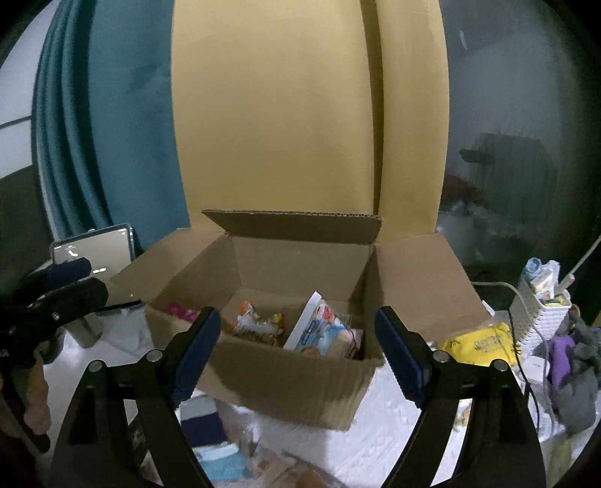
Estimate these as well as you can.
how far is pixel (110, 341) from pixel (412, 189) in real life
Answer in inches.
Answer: About 22.7 in.
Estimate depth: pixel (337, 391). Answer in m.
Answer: About 0.186 m.
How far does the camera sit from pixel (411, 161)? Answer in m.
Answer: About 0.269 m.
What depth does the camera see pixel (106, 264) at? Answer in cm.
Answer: About 37.0 cm.
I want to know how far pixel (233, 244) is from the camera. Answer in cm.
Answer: About 43.8 cm.
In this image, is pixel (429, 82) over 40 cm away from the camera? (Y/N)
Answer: N.
